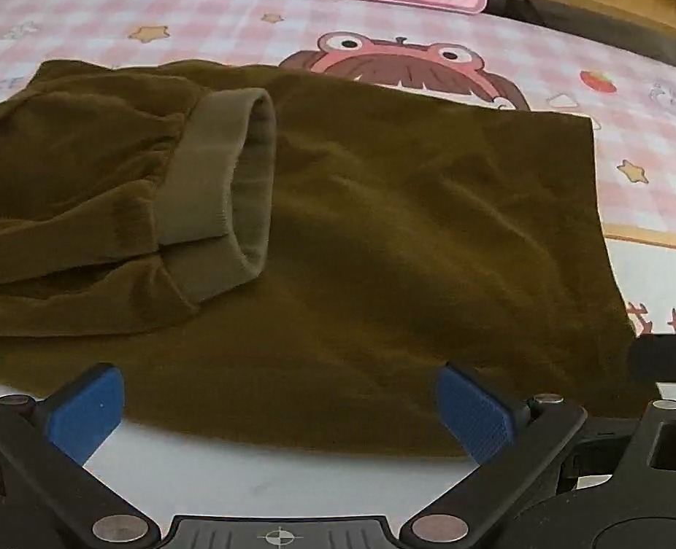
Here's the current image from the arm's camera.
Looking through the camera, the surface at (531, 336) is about 22.8 cm away.
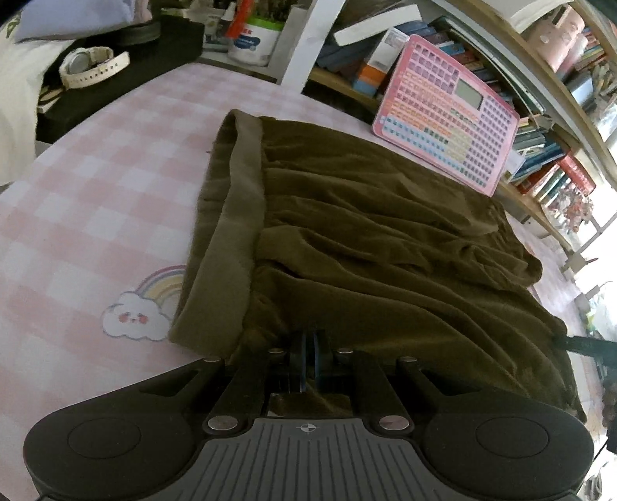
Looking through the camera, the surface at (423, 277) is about 23.0 cm away.
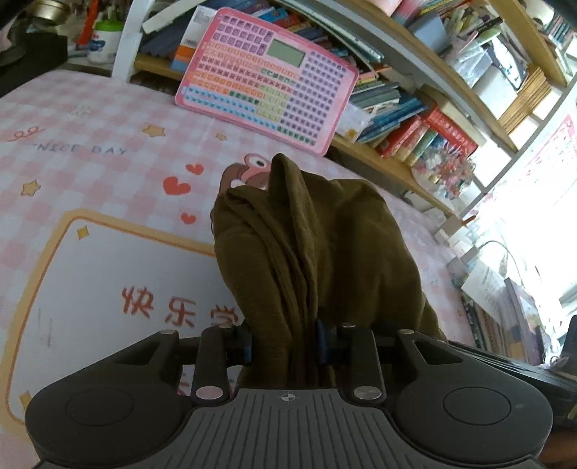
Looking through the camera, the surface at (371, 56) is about 40.5 cm away.
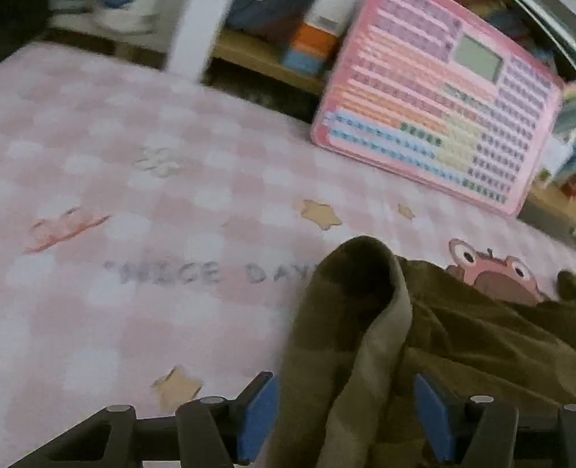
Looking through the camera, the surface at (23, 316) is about 19.9 cm away.
